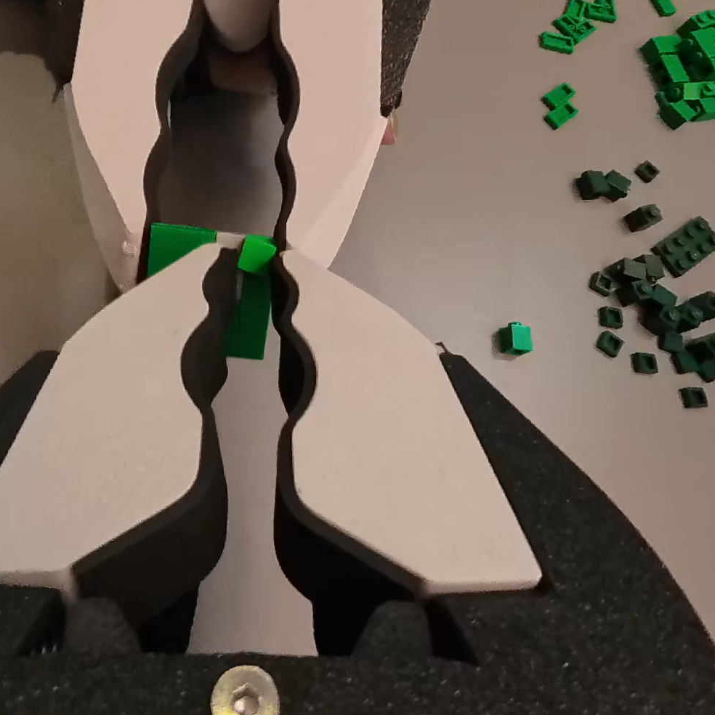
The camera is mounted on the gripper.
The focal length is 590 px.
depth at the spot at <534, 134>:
0.277 meters.
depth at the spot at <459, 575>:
0.069 meters.
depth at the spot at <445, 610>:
0.067 meters.
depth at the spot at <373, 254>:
0.233 meters.
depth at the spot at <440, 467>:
0.081 meters.
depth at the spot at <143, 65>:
0.130 meters.
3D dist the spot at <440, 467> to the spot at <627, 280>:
0.214 meters.
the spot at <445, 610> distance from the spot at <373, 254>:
0.179 meters.
